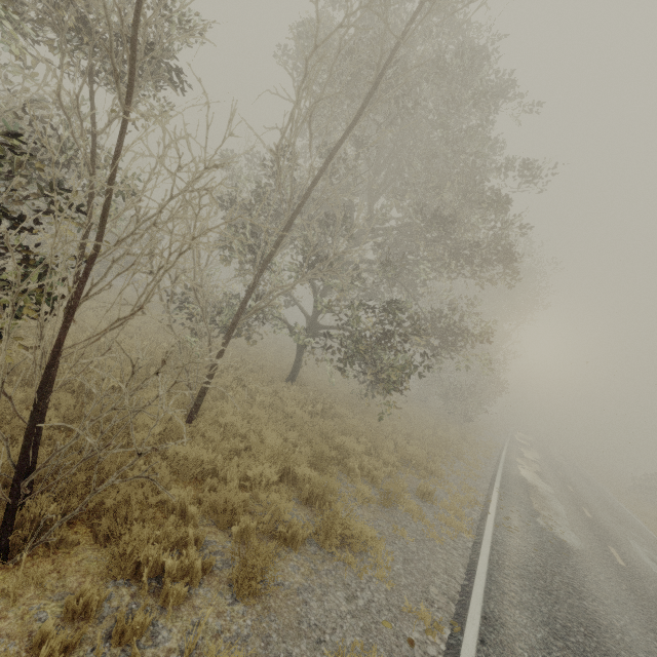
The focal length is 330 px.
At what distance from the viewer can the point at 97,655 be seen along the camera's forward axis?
2.83 metres

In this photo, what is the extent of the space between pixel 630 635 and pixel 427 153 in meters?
14.0

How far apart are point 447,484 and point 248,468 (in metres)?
7.80

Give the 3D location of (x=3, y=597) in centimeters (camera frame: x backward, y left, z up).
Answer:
(-303, 300, -249)

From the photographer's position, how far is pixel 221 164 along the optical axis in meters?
4.47

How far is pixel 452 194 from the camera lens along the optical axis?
42.4ft

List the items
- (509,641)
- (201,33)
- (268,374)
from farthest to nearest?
1. (268,374)
2. (201,33)
3. (509,641)

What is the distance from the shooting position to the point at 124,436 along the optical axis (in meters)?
6.05

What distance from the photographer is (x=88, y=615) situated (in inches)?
120

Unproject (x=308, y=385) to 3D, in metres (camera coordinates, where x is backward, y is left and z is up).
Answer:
(-17.08, 1.04, -2.96)

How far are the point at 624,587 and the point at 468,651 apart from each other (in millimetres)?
7200

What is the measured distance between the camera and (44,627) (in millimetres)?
2717

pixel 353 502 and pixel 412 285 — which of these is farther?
pixel 412 285

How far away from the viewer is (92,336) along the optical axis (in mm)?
3691

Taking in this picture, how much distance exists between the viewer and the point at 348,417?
13.7 meters

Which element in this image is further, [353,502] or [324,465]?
[324,465]

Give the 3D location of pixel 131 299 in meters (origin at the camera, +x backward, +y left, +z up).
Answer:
(-18.00, 10.77, 1.60)

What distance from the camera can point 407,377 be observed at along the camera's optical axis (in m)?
9.85

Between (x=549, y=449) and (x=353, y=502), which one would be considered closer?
(x=353, y=502)

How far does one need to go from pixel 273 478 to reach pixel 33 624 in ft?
11.9

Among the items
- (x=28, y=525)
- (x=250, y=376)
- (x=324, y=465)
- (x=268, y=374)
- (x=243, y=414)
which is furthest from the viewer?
(x=268, y=374)

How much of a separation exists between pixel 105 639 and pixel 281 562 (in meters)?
2.30
